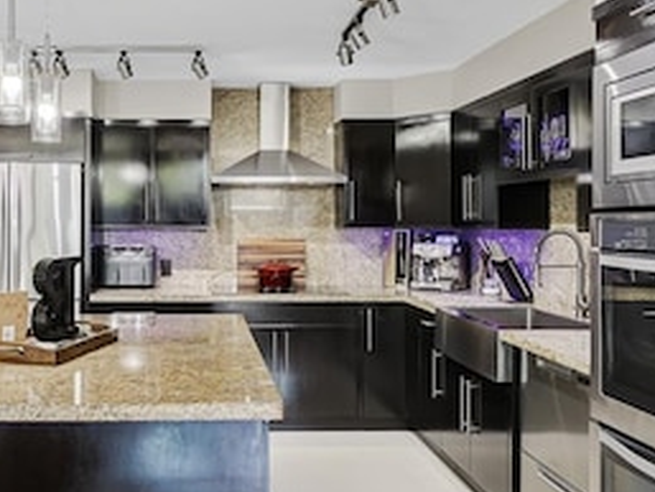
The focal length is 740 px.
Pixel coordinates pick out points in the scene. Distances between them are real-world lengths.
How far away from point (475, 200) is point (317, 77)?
1449mm

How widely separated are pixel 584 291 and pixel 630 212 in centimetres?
163

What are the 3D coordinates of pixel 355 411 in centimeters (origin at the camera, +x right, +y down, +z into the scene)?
(16, 111, 506)

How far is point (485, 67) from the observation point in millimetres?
4672

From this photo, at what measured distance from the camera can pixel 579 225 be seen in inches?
157

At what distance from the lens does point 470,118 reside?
498 cm

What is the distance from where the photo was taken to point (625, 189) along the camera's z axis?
253 centimetres

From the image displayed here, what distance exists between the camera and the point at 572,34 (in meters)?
3.64

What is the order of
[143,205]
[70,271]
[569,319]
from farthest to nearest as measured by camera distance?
[143,205] > [569,319] > [70,271]

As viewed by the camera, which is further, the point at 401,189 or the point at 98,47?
the point at 401,189

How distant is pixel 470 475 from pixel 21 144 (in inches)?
135

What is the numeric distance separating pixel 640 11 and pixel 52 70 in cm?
223

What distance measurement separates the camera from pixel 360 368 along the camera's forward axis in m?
5.07

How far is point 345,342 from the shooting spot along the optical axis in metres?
5.05

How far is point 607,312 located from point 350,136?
3049 millimetres

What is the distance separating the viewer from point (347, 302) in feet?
16.5

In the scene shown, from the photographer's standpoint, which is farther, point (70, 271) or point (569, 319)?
point (569, 319)

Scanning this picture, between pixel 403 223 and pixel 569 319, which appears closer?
pixel 569 319

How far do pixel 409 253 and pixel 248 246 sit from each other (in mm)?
1200

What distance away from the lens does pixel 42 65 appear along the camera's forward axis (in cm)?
290

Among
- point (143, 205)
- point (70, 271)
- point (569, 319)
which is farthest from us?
point (143, 205)

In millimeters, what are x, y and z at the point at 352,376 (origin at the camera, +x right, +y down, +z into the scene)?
(142, 873, 5059)

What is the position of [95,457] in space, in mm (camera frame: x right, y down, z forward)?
(-614, 555, 1874)
